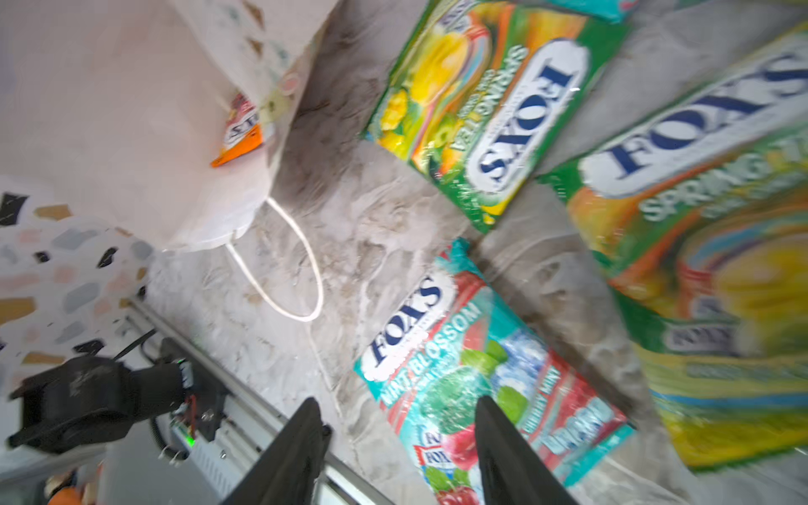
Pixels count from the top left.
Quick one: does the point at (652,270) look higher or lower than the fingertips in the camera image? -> The point at (652,270) is higher in the camera image.
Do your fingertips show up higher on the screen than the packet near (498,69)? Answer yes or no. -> No.
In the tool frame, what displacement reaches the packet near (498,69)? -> The gripper should go 0.070 m to the right, 0.104 m up and 0.159 m forward.
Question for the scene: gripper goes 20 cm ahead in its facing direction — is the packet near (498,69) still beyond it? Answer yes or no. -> no
